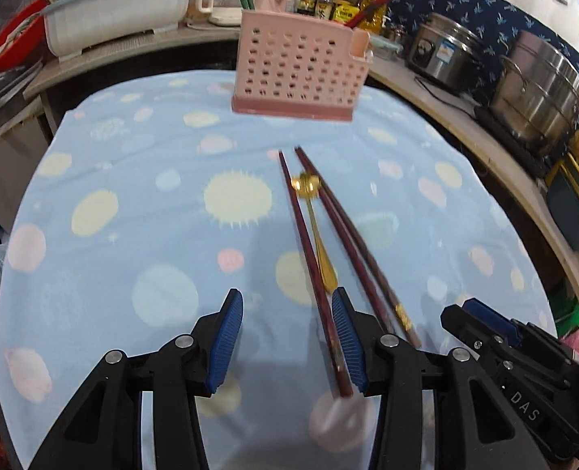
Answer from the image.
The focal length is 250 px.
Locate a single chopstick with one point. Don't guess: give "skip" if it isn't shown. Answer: <305, 248>
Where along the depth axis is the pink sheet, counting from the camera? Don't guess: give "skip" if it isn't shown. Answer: skip
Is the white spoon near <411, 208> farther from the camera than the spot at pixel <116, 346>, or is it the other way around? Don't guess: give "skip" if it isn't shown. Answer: skip
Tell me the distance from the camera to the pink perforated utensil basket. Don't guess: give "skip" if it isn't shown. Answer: 26.6 centimetres
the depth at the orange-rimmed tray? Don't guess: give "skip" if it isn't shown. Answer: skip
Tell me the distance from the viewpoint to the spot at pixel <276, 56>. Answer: 24.7 centimetres
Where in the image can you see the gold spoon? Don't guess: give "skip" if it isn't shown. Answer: <314, 216>
